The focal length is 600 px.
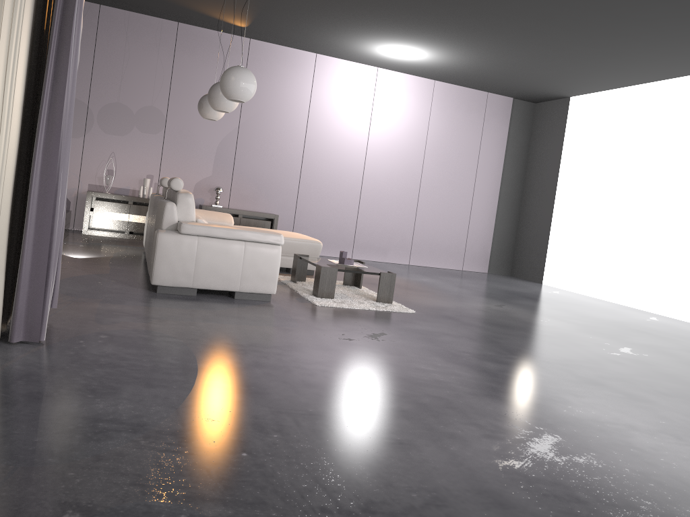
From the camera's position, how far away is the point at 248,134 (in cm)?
864

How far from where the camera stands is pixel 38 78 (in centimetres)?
298

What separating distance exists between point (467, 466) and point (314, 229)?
7178 millimetres

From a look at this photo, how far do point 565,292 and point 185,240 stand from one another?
6176 millimetres

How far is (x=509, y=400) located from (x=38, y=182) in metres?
2.39

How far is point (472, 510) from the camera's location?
171cm

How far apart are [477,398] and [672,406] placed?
1161mm

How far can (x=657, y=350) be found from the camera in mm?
4813

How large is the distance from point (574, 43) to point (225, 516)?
21.9 ft

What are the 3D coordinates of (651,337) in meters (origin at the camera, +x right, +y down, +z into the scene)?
(2.80, 0.99, 5.45)

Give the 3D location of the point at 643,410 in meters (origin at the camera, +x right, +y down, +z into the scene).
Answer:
(1.50, 0.91, 3.00)

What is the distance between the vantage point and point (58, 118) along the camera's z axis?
103 inches

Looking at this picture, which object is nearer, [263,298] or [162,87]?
[263,298]

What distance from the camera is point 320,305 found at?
4738 millimetres

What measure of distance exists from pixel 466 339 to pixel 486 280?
4.85m

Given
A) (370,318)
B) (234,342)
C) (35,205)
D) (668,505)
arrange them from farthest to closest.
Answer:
(370,318), (234,342), (35,205), (668,505)

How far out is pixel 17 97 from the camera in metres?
2.55

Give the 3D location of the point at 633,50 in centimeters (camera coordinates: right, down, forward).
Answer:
(326, -203, 675)

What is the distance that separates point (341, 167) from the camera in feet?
30.0

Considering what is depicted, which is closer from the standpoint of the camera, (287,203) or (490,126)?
(287,203)

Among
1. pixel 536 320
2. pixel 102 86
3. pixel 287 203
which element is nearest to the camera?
pixel 536 320

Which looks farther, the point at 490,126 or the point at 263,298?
the point at 490,126

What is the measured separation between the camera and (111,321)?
333 cm
